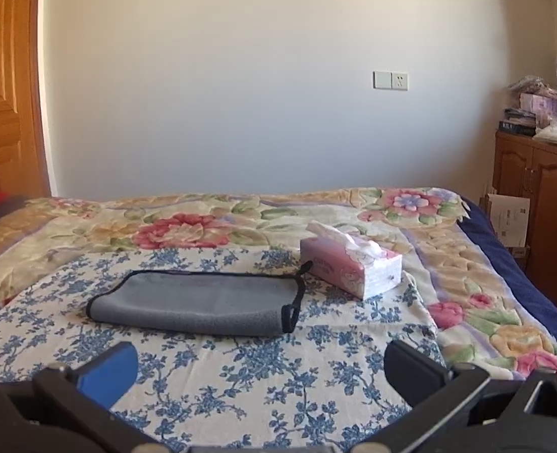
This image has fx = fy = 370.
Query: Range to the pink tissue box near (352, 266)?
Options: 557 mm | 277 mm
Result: 557 mm
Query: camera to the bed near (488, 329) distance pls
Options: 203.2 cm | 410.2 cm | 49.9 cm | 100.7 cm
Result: 49.9 cm
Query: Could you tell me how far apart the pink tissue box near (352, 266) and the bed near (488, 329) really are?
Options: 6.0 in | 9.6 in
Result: 9.6 in
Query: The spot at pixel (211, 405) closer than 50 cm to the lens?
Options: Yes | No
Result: Yes
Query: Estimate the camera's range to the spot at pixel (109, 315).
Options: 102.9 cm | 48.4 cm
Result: 48.4 cm
